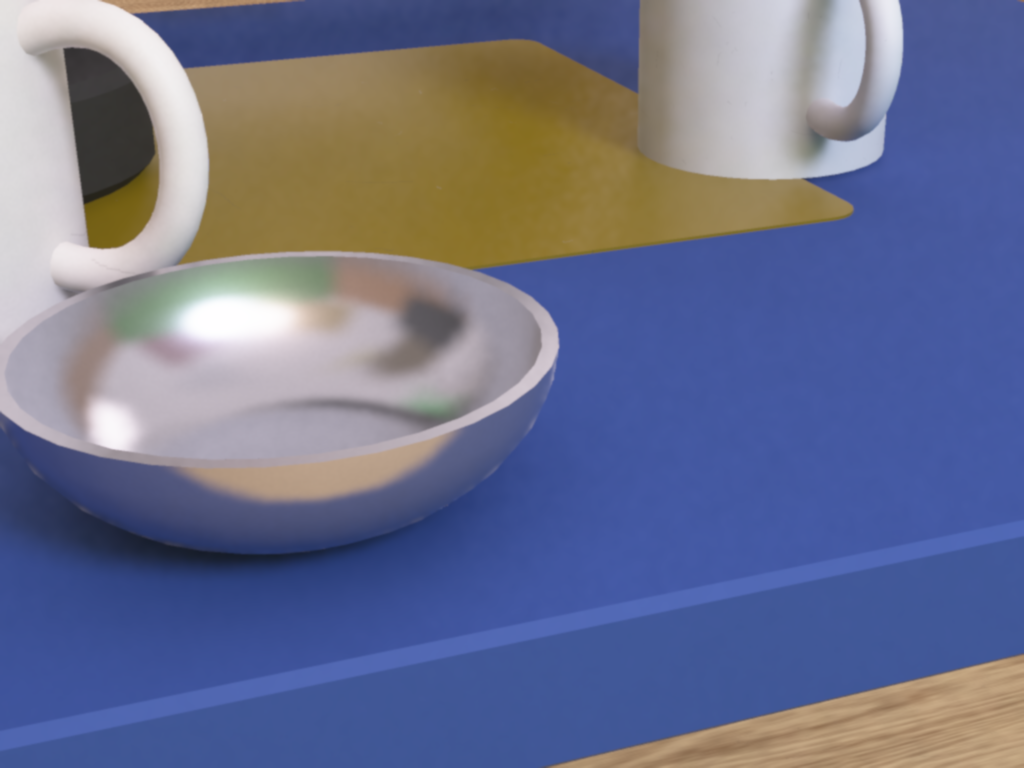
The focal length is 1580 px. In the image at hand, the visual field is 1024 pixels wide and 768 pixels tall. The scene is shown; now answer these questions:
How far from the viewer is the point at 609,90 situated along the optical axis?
581mm

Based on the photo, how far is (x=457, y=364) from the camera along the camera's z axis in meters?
0.313

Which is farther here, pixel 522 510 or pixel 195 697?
pixel 522 510

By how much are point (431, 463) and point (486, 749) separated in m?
0.048

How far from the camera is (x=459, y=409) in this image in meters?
0.306

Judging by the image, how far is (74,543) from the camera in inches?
10.93

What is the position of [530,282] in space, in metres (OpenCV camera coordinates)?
(0.005, -0.025, 0.397)

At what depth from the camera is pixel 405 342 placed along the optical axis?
322 millimetres

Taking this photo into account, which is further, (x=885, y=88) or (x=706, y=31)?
(x=706, y=31)

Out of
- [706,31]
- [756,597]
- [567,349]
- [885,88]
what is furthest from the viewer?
[706,31]

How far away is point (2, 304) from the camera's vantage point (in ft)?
1.086

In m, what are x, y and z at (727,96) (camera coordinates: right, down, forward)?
(0.064, -0.085, 0.466)

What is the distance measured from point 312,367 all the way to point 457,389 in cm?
3.4

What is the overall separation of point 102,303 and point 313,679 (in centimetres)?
10.4

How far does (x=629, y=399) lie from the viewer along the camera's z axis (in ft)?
1.083

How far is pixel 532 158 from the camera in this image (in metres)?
0.498

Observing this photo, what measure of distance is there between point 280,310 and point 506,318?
0.052 meters
